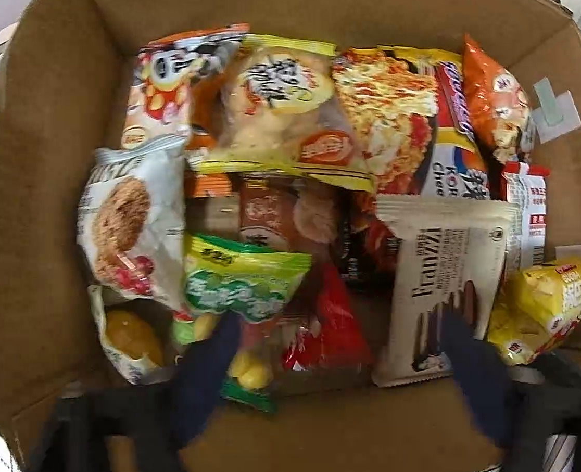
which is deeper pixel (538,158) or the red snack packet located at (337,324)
pixel (538,158)

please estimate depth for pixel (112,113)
17.9 cm

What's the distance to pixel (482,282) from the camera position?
14.4 cm

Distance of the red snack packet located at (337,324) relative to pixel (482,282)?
7.8 cm

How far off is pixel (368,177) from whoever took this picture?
16.1 cm

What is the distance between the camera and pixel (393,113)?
16.6 cm

